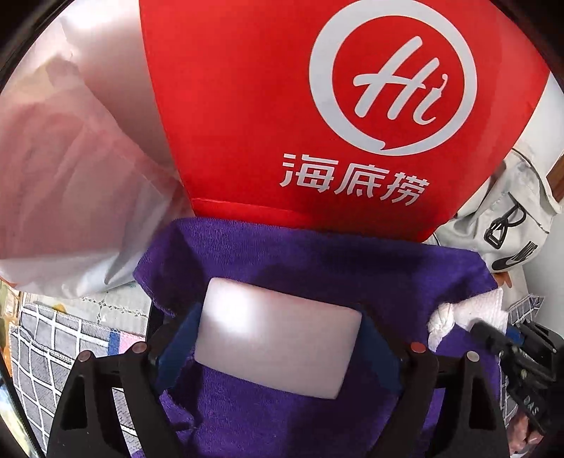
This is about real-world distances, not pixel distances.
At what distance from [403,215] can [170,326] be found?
16.6cm

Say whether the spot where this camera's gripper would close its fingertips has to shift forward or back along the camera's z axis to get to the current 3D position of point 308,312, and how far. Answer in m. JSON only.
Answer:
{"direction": "back", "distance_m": 0.031}

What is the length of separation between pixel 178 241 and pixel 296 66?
0.434 feet

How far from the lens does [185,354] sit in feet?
0.277

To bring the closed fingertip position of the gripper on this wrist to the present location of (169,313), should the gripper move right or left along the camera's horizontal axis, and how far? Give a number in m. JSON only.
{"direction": "left", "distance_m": 0.069}

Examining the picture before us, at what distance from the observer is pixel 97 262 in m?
0.112

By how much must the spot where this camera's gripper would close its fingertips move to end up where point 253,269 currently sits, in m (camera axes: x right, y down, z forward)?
(-0.019, -0.016, 0.036)

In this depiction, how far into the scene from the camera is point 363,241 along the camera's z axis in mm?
164

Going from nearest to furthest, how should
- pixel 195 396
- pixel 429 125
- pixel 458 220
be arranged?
pixel 429 125 < pixel 195 396 < pixel 458 220

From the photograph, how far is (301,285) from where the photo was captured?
0.171m

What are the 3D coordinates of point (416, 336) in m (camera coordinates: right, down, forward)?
(0.129, 0.086, 0.159)

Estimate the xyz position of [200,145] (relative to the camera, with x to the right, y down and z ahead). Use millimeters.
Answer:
(-41, -53, 101)

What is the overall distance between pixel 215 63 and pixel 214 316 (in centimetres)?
11.6

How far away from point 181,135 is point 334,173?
0.086 m

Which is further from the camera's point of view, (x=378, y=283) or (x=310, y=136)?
(x=378, y=283)

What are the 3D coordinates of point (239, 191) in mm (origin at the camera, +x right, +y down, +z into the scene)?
(-25, -34, 135)

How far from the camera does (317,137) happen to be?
9.4 centimetres

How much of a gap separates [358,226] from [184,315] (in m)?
0.135

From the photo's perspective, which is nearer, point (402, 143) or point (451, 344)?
point (402, 143)

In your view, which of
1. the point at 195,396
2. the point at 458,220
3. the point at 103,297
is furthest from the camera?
the point at 458,220

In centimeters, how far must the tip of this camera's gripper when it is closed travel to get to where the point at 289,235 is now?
5.0

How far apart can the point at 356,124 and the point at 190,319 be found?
121 millimetres

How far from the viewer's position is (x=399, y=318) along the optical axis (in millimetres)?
167

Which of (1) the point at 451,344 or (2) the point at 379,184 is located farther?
(1) the point at 451,344

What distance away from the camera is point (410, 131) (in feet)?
0.268

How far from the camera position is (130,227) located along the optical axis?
0.420 feet

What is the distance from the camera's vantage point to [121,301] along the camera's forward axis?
0.488ft
